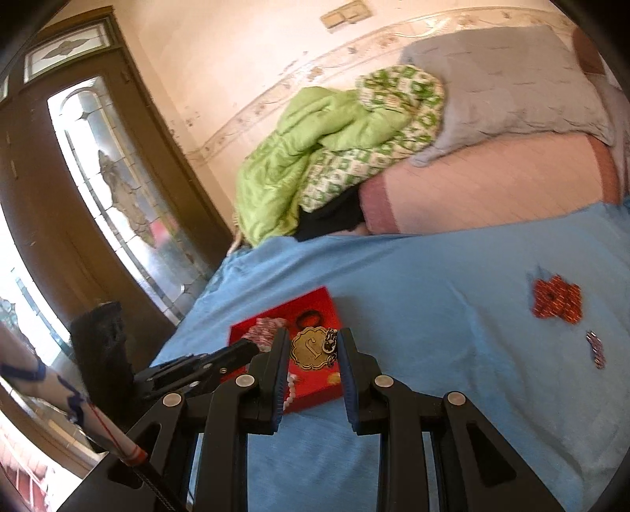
Looking at this photo, what's the depth of the gold pendant at (x=312, y=349)? Answer in a sentence. It's roughly 5.0 inches from the lens.
Is the separation between pixel (x=269, y=155) and the camera under 10 inches? True or false? False
Depth of pixel (x=177, y=199) from the viewer? Tell me briefly. Close to 42.1 inches.
